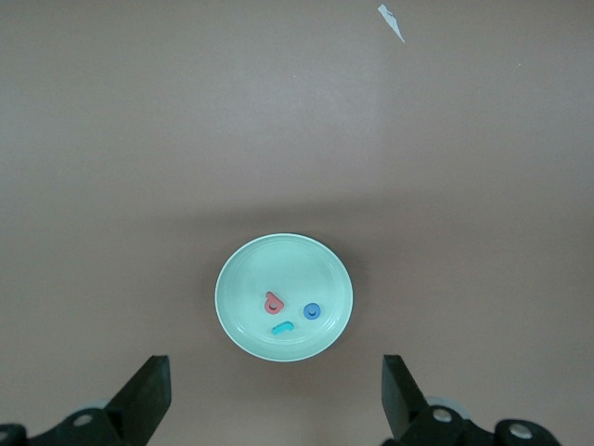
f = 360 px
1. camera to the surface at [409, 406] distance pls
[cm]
I'd estimate 11.4 centimeters.
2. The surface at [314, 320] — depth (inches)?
About 21.5 inches from the camera.
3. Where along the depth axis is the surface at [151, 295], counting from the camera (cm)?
I'd estimate 54.0 centimeters.
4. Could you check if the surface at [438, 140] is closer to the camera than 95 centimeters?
Yes
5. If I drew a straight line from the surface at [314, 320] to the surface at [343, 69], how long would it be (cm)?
Around 35.9 centimeters.
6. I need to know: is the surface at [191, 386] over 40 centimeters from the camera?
Yes
